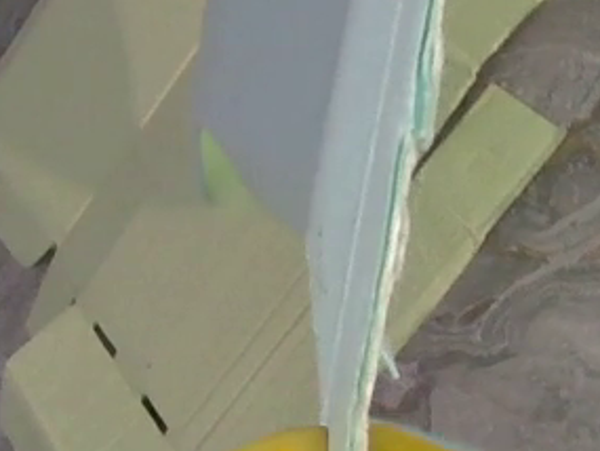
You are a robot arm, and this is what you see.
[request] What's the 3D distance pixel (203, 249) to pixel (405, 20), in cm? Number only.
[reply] 29.7
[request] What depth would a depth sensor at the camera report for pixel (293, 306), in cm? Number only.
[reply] 32.3
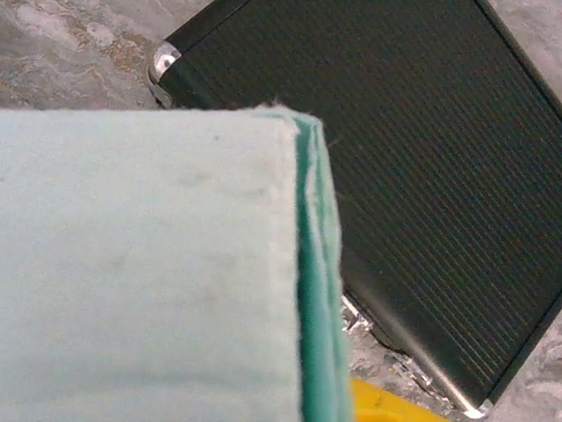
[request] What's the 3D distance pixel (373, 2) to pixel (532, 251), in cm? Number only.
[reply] 19.1
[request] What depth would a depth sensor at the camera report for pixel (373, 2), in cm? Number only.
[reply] 28.0
